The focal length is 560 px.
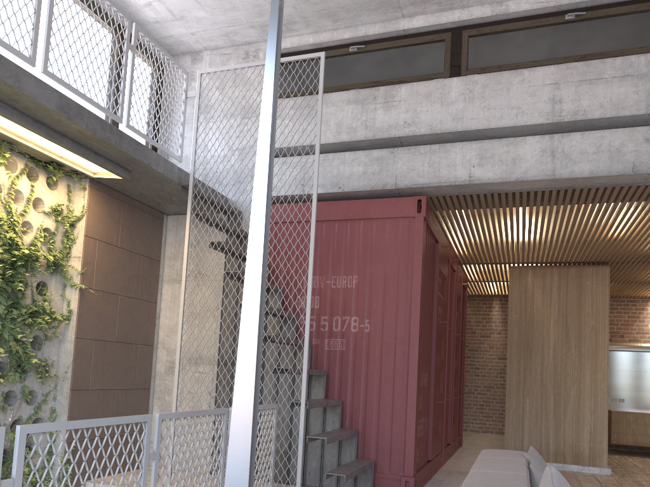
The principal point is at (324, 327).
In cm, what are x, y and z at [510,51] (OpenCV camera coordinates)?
(188, -280, 564)

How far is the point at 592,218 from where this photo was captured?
6.63 meters

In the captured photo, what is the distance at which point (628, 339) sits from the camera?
11984 mm

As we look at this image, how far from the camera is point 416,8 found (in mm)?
5788

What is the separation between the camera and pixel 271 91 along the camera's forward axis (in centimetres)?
200

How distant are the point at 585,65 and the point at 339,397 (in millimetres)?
4029

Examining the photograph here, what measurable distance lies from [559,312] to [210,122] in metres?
5.94

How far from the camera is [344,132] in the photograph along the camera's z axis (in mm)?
6056

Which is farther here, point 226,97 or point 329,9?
point 226,97

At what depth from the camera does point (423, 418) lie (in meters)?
6.24

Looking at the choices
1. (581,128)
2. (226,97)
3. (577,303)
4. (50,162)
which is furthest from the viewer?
(577,303)

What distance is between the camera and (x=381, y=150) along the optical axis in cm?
590

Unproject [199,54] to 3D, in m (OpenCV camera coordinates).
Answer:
(-1.53, -3.34, 6.79)

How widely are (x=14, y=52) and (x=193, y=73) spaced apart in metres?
3.37

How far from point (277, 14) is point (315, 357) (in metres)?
4.29

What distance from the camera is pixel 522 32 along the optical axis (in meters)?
5.62

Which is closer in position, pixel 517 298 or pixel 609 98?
pixel 609 98

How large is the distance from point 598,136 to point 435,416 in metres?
3.52

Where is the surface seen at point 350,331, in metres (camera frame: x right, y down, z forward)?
(0.27, 0.04, 5.94)

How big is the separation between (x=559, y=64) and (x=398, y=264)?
244cm

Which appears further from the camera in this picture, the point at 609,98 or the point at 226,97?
the point at 226,97

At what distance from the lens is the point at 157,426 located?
3.28 m

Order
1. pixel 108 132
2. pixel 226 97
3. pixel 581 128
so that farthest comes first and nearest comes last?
pixel 226 97, pixel 581 128, pixel 108 132
